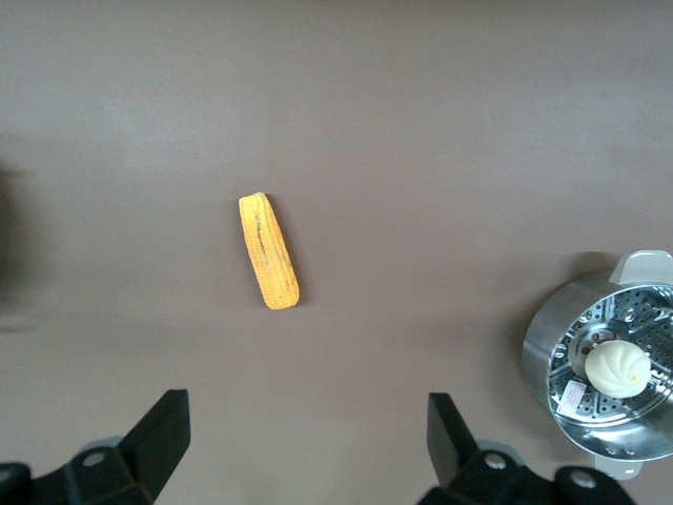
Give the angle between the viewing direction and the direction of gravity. 10°
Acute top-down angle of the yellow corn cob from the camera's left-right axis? 73°
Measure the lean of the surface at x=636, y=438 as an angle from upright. 13°
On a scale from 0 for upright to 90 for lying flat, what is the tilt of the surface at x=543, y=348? 2°
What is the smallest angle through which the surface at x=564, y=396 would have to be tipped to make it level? 8°
